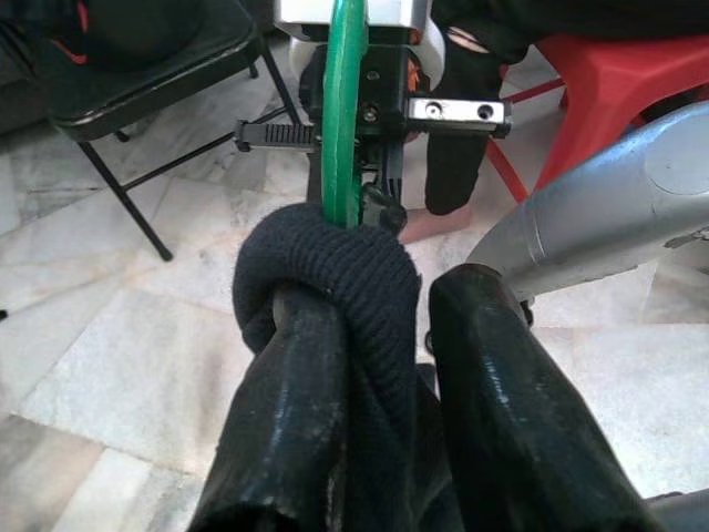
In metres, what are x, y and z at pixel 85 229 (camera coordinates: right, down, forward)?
(-0.650, -0.088, 1.061)

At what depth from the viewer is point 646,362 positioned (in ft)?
2.798

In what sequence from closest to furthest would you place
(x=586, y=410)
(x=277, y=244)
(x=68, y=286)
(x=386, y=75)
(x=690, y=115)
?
(x=586, y=410), (x=277, y=244), (x=386, y=75), (x=690, y=115), (x=68, y=286)

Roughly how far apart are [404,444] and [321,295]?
30 millimetres

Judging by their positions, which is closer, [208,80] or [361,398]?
[361,398]

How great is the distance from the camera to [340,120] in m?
0.083

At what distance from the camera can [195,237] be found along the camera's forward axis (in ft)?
3.358

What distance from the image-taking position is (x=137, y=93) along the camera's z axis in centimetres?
70.9

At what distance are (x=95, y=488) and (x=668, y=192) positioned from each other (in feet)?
3.239

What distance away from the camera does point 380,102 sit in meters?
0.176

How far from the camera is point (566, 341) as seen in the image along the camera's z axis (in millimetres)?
883

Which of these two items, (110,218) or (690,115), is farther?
(110,218)

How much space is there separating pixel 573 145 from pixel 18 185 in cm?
129.1

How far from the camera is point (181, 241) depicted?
102.4 cm

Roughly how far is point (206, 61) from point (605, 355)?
0.904 m

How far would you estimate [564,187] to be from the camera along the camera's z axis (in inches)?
13.28

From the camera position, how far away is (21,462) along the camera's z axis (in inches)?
33.81

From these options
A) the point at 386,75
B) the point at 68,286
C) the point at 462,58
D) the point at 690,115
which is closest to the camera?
the point at 386,75

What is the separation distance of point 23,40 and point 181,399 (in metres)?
0.728

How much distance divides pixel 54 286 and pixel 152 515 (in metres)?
0.561

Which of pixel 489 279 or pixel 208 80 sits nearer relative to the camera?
pixel 489 279

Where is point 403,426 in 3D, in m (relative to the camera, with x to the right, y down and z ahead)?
(0.008, 0.028, 0.077)

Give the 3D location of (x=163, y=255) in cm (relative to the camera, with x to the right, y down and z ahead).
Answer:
(-43.1, -2.5, 99.0)
